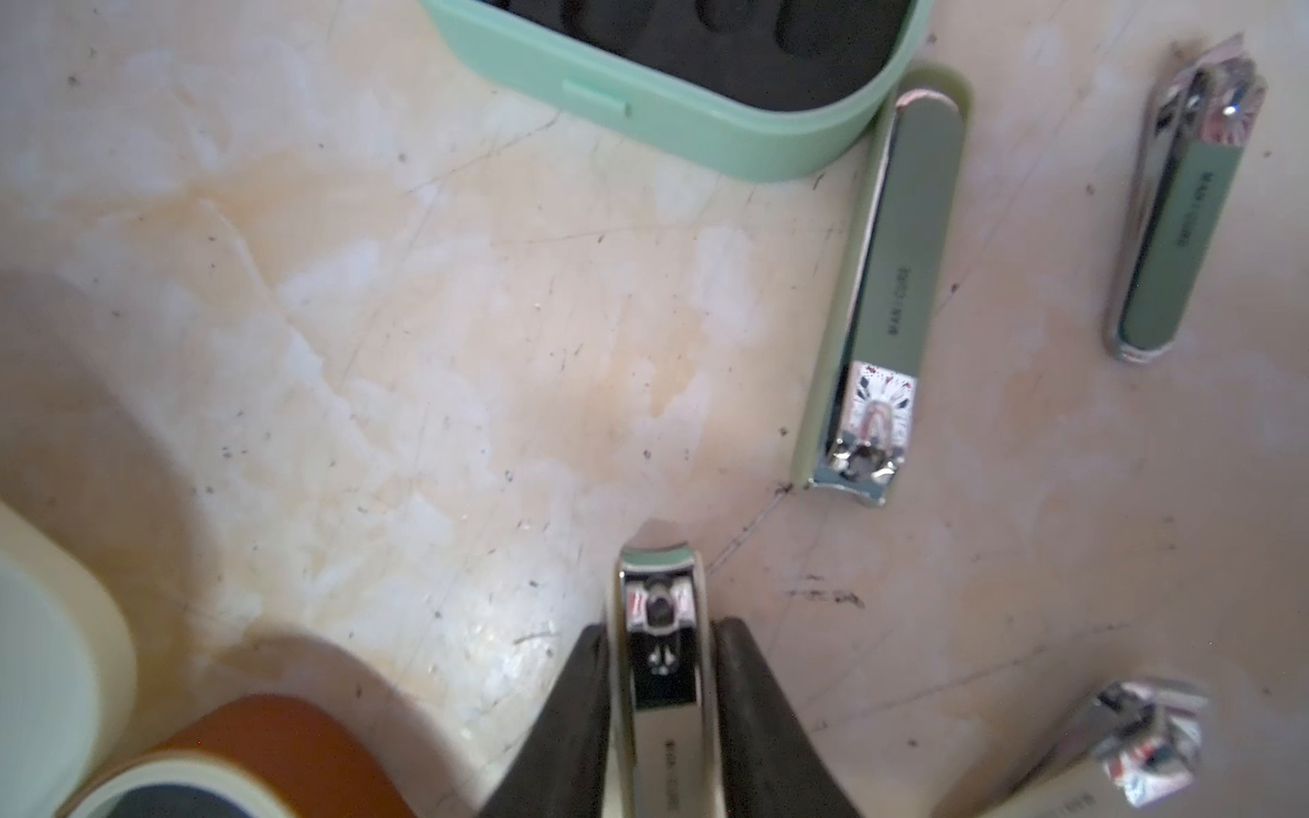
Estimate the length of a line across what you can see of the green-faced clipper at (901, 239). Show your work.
Physical size ≈ 7.7 cm
Edges: (841, 492), (937, 88)
Size in pixels = √((937 − 841)² + (492 − 88)²) = 415 px
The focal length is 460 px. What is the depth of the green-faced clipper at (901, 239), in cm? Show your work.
Depth = focal length × physical size ÷ size in pixels = 460 × 7.7 ÷ 415 = 8.5 cm
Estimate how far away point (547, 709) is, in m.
0.076
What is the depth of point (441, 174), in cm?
10.4
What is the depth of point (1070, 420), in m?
0.096
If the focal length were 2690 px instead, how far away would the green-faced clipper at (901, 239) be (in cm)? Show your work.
Depth = focal length × physical size ÷ size in pixels = 2690 × 7.7 ÷ 415 = 49.9 cm
